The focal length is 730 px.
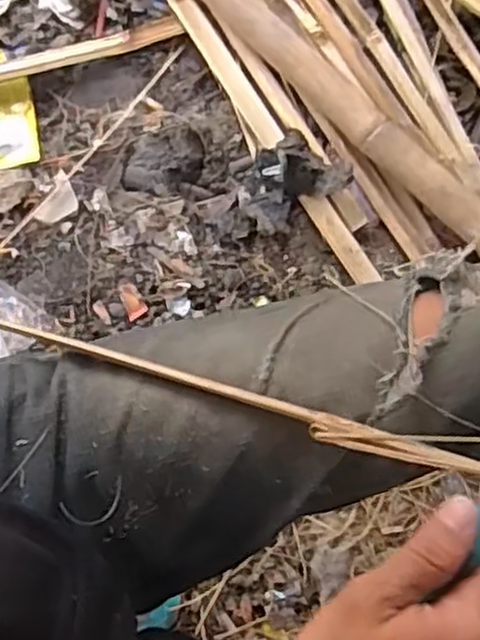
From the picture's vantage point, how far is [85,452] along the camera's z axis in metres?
0.425

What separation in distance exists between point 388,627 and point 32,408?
241 millimetres

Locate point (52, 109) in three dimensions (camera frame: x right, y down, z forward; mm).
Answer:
(-215, -238, 845)

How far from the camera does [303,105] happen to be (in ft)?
2.680

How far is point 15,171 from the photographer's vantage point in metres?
0.811

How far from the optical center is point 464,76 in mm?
855

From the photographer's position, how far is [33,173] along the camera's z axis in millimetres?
813

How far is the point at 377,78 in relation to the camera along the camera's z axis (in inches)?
32.95

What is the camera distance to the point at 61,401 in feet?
1.428

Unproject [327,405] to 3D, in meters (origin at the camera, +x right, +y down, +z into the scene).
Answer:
(0.051, 0.052, 0.431)

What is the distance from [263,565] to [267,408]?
1.142 ft

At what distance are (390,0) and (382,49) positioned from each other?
0.204 feet

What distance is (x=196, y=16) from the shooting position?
855mm

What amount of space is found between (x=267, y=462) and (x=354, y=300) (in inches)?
4.58

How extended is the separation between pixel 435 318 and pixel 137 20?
1.990 feet

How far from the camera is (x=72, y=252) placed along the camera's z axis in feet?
2.648

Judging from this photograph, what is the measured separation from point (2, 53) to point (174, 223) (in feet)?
0.923

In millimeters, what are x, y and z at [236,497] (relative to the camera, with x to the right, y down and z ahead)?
(-3, 109, 441)
